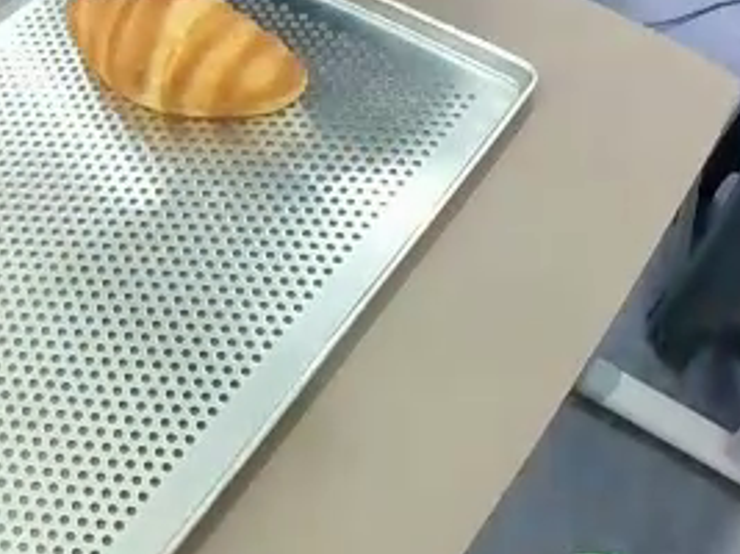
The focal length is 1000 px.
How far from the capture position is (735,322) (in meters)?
1.409

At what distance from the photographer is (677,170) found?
0.521 m

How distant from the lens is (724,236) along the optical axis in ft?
4.198

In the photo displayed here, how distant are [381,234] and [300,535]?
15.5cm

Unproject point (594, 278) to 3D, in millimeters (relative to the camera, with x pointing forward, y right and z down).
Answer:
(483, 110, 1)

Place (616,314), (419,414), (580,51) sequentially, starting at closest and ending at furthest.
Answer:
1. (419,414)
2. (616,314)
3. (580,51)

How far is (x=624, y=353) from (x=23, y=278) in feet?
3.839

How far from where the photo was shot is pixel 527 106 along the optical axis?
53.7cm

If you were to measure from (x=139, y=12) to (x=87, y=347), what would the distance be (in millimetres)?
180

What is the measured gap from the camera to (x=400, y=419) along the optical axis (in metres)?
0.440

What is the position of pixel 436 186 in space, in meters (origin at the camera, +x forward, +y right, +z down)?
(0.505, 0.034, -0.045)

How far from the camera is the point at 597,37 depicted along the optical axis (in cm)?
57.1

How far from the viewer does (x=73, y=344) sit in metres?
0.451

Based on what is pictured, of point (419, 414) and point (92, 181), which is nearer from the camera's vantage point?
point (419, 414)

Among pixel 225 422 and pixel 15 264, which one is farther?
pixel 15 264

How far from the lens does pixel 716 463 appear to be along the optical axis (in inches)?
52.82

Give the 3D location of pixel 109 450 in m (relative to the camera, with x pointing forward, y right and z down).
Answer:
(0.427, -0.114, 0.076)

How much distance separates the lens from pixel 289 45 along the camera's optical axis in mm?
557

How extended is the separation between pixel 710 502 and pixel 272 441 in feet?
3.569

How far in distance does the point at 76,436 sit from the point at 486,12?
0.338 meters

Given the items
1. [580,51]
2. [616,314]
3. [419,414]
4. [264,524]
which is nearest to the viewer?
[264,524]

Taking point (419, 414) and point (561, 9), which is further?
point (561, 9)

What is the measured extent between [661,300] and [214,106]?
1.125 meters
